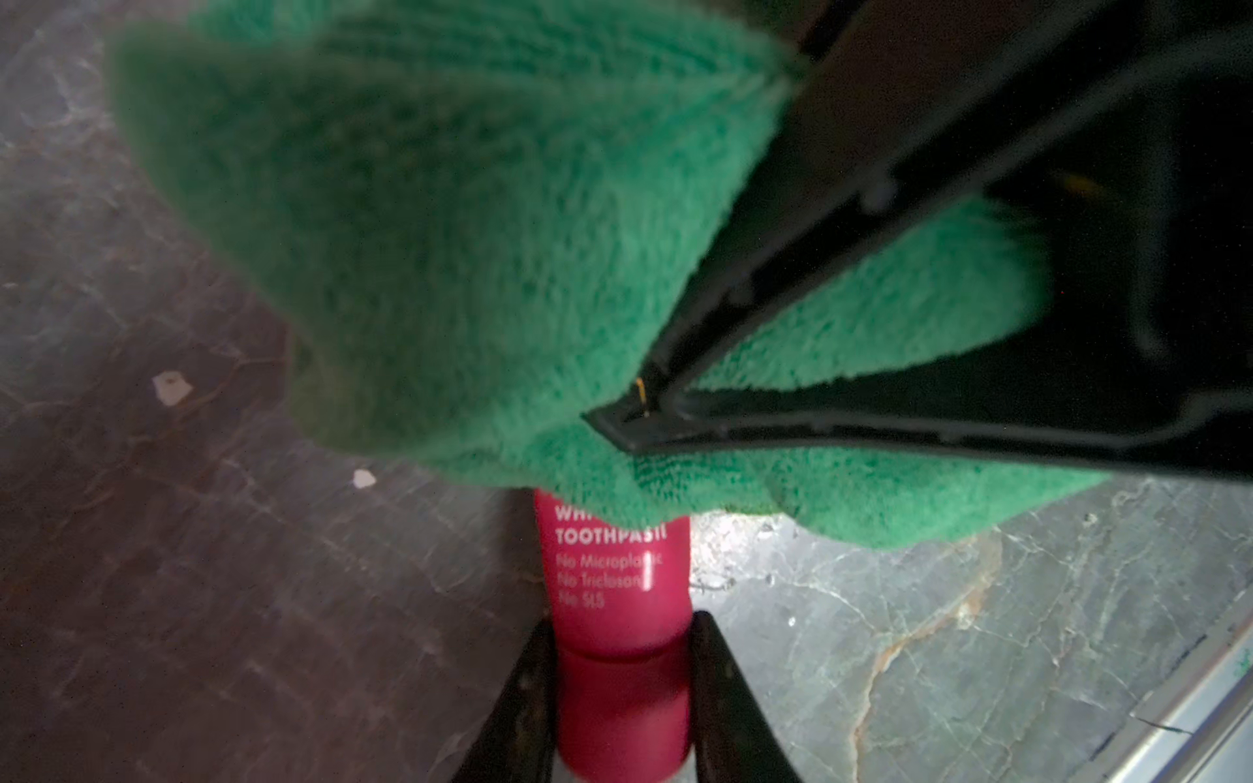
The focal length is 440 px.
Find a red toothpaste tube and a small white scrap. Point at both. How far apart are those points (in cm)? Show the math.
Red toothpaste tube: pixel (615, 575), depth ≈ 7.9 cm
Small white scrap: pixel (171, 387), depth ≈ 9.5 cm
Offset in the image plane ≈ 10.2 cm
Depth offset = 9.5 - 7.9 = 1.6 cm
Distance = √(offset in the image plane² + depth offset²) = √(10.2² + 1.6²) = 10.3 cm
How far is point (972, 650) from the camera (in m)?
0.121
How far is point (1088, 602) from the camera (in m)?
0.127
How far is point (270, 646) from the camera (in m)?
0.096
